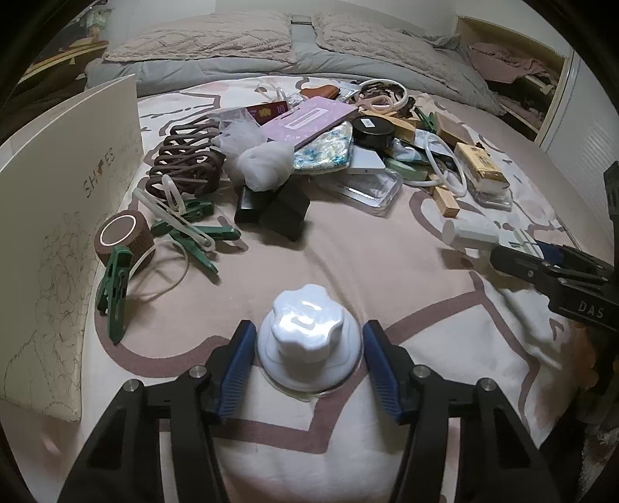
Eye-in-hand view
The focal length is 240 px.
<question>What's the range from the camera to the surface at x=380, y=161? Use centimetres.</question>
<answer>The camera is 19.9 centimetres from the surface at x=380, y=161.</answer>
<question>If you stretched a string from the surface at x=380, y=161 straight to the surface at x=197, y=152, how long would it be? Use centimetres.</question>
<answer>Estimated: 16.0 centimetres.</answer>
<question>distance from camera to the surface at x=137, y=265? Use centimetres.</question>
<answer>The surface at x=137, y=265 sits about 12.0 centimetres away.</answer>
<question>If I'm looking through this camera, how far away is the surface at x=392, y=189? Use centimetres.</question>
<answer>Its depth is about 19.4 centimetres.</answer>
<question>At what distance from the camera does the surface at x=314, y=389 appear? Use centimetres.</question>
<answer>About 10.0 centimetres.</answer>
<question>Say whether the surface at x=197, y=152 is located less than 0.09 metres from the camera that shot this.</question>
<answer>Nope.</answer>
